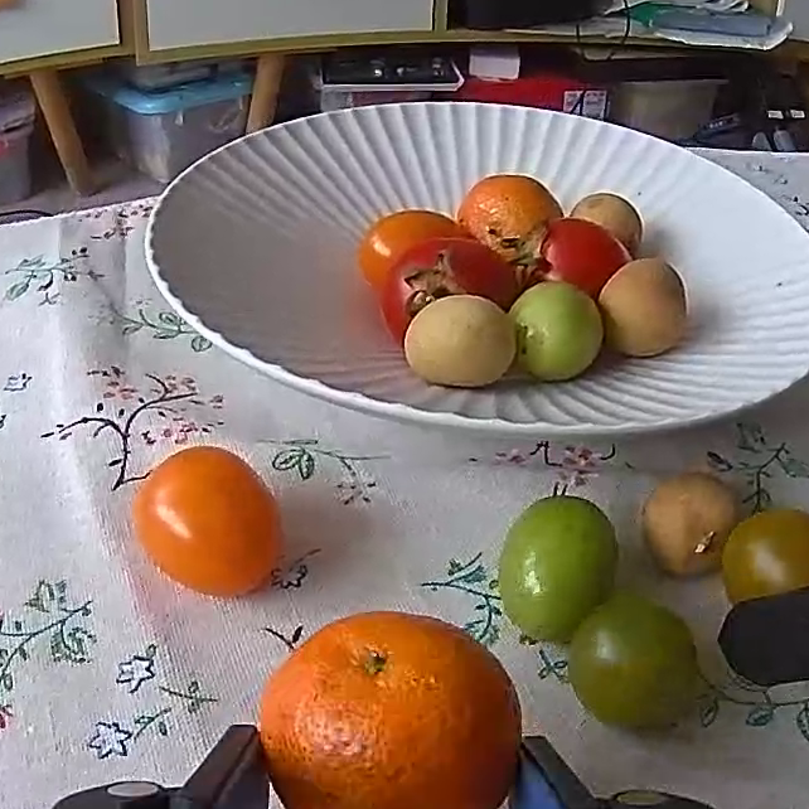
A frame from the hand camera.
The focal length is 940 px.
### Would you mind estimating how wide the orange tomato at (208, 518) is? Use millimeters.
35

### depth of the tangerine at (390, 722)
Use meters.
0.129

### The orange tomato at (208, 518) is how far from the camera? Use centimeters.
20.2

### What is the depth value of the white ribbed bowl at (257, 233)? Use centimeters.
28.2

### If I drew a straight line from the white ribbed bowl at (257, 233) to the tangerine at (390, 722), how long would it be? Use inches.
7.8

